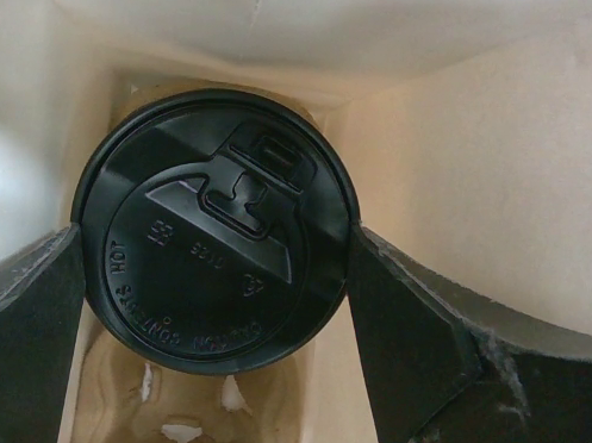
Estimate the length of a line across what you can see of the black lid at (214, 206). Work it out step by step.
Physical span ~ 7.7 cm
Opposite edges: (194, 92), (243, 369)
Span in pixels = sqrt((243 - 194)**2 + (369 - 92)**2) = 281 px
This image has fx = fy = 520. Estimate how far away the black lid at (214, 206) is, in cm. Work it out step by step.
Distance = focal length * physical span / span in pixels = 520 * 7.7 / 281 = 14.2 cm
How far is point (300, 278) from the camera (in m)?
0.140
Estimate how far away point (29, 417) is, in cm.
10.1
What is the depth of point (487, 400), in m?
0.070
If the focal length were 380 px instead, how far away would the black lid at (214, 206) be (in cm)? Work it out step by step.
Distance = focal length * physical span / span in pixels = 380 * 7.7 / 281 = 10.4 cm
